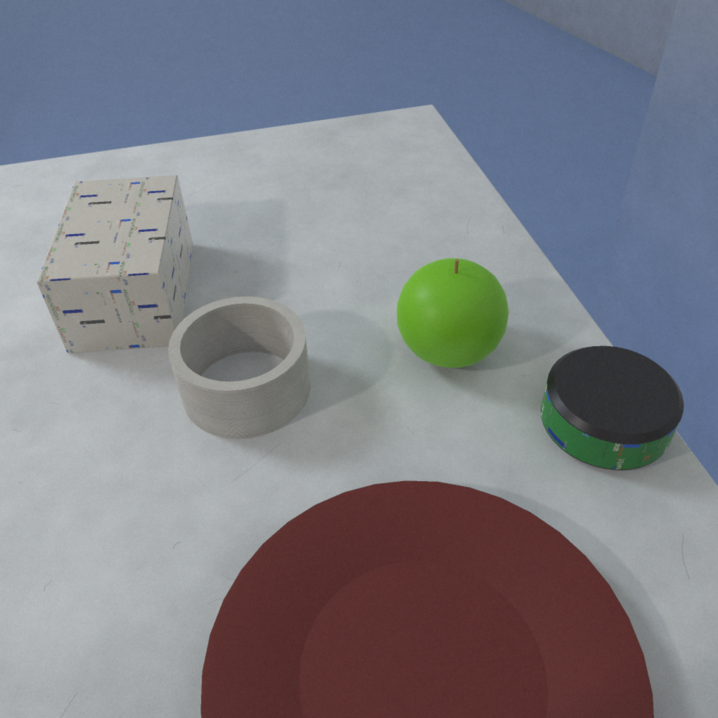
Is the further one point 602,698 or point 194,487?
point 194,487

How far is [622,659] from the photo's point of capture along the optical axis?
0.355m

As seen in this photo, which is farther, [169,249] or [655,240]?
[655,240]

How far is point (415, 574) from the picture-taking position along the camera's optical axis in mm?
401

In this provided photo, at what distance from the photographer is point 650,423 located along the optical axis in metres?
0.436

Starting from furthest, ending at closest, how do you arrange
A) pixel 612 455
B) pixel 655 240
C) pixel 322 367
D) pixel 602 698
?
1. pixel 655 240
2. pixel 322 367
3. pixel 612 455
4. pixel 602 698

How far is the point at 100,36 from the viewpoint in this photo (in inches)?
133.00

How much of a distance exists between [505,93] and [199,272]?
100.67 inches

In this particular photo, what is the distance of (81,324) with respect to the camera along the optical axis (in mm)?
522

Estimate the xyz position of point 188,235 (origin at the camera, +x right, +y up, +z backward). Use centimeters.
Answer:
(-14.8, 10.7, -61.7)

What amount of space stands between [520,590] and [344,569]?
0.321 ft

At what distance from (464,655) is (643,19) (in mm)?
3154

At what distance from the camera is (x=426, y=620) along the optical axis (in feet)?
1.254

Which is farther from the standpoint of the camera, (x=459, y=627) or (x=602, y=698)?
(x=459, y=627)

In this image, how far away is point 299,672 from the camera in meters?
0.364

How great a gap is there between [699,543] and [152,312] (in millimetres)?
390

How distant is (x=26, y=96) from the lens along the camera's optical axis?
293.0 cm

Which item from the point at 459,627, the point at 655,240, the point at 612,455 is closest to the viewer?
the point at 459,627

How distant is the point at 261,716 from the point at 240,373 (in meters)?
0.245

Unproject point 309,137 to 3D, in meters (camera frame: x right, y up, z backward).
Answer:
(-0.053, 0.240, -0.773)

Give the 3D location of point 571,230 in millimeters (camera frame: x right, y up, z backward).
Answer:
(648, 392, -2179)

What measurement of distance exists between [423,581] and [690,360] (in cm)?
67.7

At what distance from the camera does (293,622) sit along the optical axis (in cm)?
38.0
